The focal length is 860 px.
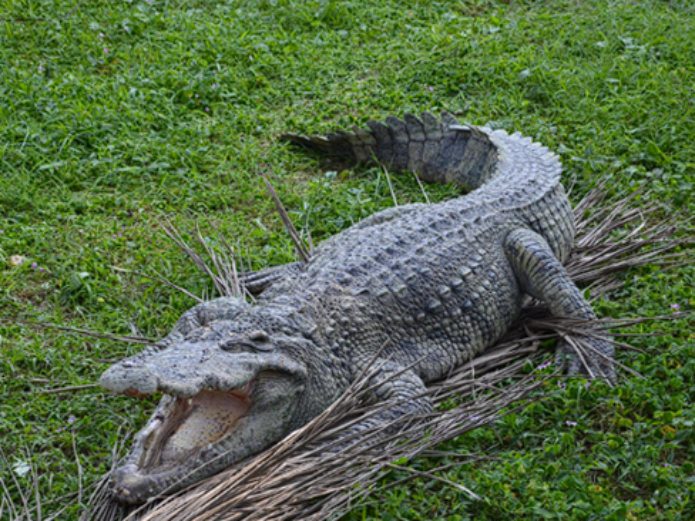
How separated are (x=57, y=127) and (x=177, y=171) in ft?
2.93

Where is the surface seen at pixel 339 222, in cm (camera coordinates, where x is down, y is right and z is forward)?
(-22, -5, 514)

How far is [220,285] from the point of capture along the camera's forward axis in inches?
177

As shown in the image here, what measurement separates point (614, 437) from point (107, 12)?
5.58 meters

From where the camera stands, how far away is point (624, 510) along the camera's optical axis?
299 cm

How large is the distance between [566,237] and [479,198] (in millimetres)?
544

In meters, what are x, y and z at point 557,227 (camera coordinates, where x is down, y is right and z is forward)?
(-0.18, 1.11, 4.54)

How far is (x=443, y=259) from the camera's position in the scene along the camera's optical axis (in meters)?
4.06

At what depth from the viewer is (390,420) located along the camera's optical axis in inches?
138

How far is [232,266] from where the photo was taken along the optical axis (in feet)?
15.2

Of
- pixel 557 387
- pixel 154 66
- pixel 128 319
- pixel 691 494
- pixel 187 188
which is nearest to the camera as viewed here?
pixel 691 494

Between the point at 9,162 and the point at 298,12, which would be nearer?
the point at 9,162

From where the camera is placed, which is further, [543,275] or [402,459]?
[543,275]

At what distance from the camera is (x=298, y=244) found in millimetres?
4741

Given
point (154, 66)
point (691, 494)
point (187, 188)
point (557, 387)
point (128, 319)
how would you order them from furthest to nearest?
point (154, 66) > point (187, 188) > point (128, 319) > point (557, 387) > point (691, 494)

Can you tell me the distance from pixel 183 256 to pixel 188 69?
225 cm

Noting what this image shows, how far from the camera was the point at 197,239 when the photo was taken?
194 inches

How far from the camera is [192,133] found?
598 cm

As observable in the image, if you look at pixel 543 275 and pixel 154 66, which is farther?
pixel 154 66

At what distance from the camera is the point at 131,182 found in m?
5.53

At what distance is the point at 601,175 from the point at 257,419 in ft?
9.82

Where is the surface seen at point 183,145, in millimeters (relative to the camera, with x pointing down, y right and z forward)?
(-776, -1113, 5866)

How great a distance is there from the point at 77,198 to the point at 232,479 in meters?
2.83
